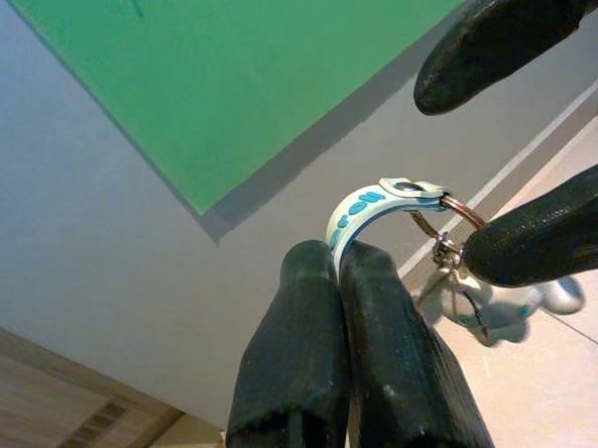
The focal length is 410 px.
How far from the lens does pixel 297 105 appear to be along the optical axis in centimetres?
56.2

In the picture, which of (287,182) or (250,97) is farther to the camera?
(287,182)

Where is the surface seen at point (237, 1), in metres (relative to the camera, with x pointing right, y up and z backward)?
(-0.070, 0.250, -0.463)

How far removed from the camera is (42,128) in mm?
424

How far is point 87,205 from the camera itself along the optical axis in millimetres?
483

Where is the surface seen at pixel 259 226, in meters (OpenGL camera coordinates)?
(-0.062, -0.005, -0.634)

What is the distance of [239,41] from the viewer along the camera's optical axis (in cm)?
48.2

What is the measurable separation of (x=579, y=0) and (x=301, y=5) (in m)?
0.458

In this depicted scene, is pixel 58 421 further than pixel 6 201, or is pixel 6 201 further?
pixel 58 421

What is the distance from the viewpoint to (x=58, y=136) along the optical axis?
43.6 centimetres

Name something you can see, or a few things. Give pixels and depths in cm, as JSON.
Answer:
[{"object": "white strap", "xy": [356, 208], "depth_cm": 10.1}]

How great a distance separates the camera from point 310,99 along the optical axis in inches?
22.37

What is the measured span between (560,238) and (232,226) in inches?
21.20

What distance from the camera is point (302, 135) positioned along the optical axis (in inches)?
23.66

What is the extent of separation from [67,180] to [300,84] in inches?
12.13

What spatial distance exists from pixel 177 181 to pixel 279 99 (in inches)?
6.69

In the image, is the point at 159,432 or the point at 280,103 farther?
the point at 159,432

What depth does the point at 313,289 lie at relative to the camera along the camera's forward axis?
7.3cm
